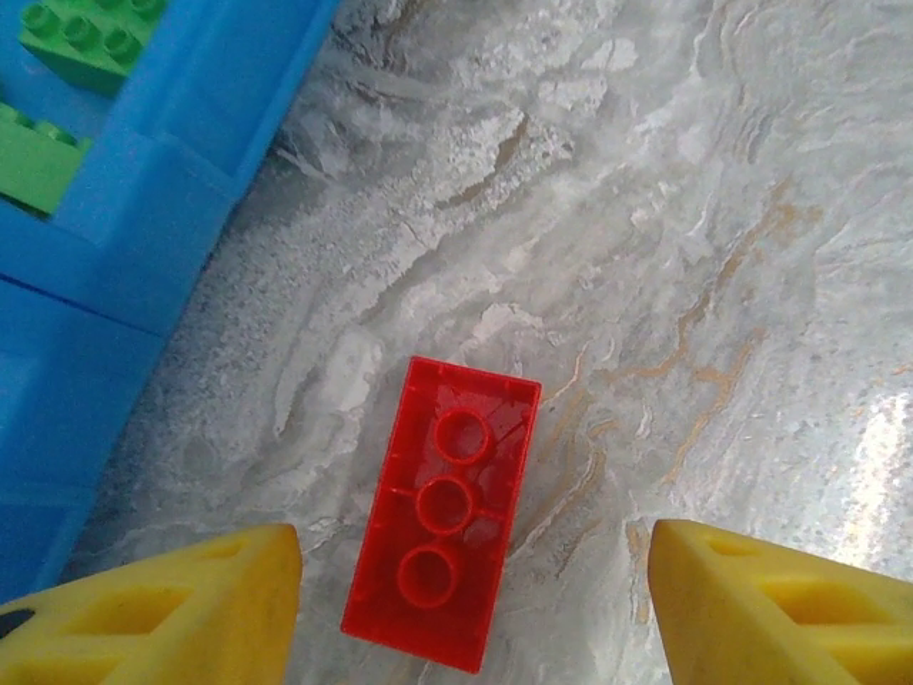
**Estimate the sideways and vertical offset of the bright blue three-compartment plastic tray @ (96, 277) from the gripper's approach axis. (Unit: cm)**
It's 8.0 centimeters left and 3.4 centimeters up in the gripper's frame.

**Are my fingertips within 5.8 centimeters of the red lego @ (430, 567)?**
yes

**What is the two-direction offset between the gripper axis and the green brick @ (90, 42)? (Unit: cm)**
To center the green brick @ (90, 42) on the tool axis, the gripper moves 11.7 centimeters left and 8.2 centimeters up.

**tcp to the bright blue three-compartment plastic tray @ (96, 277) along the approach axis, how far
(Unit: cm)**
4.2 centimeters forward.

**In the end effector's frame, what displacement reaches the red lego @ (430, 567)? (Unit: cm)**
In the end effector's own frame, reaching the red lego @ (430, 567) takes a move of 0.9 centimeters left, 3.0 centimeters down and 2.4 centimeters forward.

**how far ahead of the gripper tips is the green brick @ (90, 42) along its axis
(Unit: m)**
0.123 meters along the approach axis.

